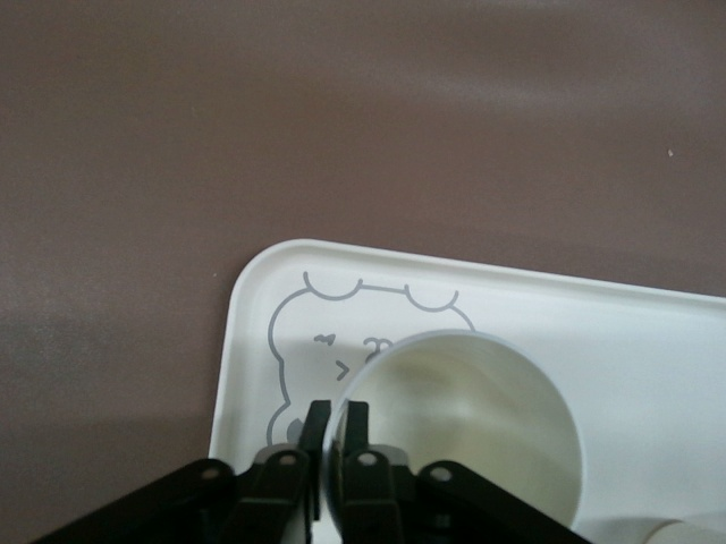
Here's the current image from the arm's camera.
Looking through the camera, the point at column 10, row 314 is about 7 inches away.
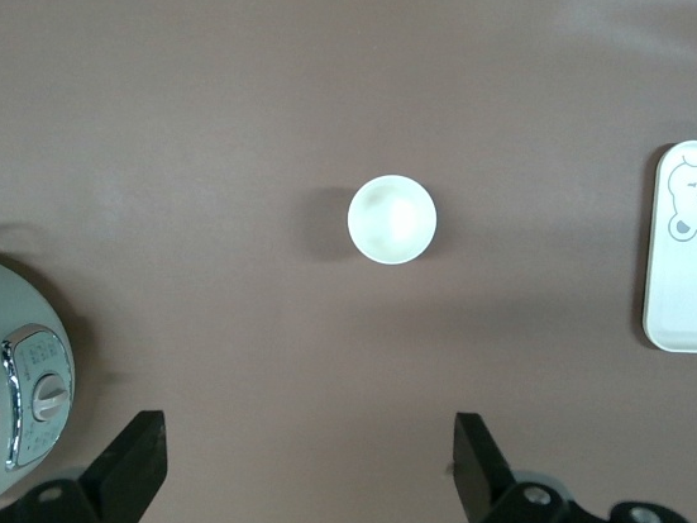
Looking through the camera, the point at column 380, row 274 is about 20 inches away.
